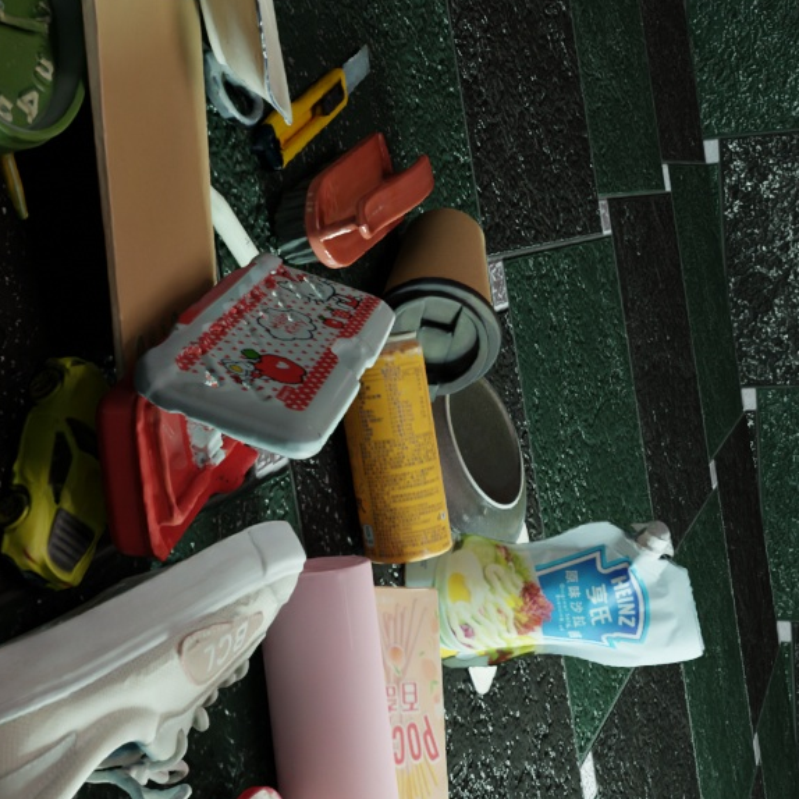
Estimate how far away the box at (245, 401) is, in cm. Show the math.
Edges: (375, 296), (121, 550)
True size parallel to the image plane ≈ 16.3 cm
Size in the image = √((375 - 121)² + (550 - 296)²) = 359 px
Focal length ≈ 1280 px
Distance from the camera = focal length · true size / size in the image = 1280 · 16.3 / 359 = 58.1 cm
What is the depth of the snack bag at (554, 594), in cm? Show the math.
Edges: (407, 581), (690, 581)
True size parallel to the image plane ≈ 19.5 cm
Size in the image = 690 - 407 = 283 px
Distance from the camera = focal length · true size / size in the image = 1280 · 19.5 / 283 = 88.2 cm
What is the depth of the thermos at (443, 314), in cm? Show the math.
Edges: (426, 210), (457, 391)
True size parallel to the image plane ≈ 13.0 cm
Size in the image = √((457 - 426)² + (391 - 210)²) = 184 px
Distance from the camera = focal length · true size / size in the image = 1280 · 13.0 / 184 = 90.4 cm
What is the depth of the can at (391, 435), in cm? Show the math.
Edges: (388, 339), (423, 560)
True size parallel to the image plane ≈ 14.6 cm
Size in the image = √((423 - 388)² + (560 - 339)²) = 224 px
Distance from the camera = focal length · true size / size in the image = 1280 · 14.6 / 224 = 83.4 cm
